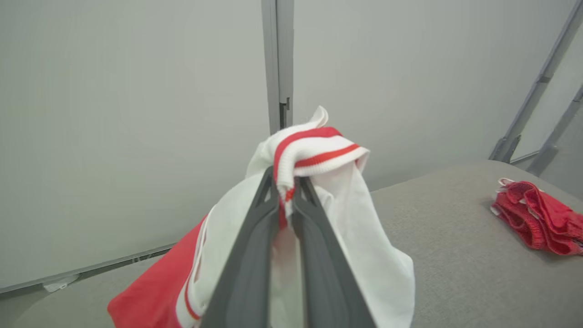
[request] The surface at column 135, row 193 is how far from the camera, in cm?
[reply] 61.2 centimeters.
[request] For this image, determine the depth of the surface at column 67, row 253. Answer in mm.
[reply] The surface at column 67, row 253 sits about 645 millimeters away.
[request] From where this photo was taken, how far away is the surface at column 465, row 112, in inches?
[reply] About 33.4 inches.
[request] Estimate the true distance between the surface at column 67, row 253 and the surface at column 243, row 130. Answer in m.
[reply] 0.658 meters or so.
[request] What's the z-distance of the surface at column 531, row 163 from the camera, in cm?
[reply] It's roughly 108.5 centimeters from the lens.
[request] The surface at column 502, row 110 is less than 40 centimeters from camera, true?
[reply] no
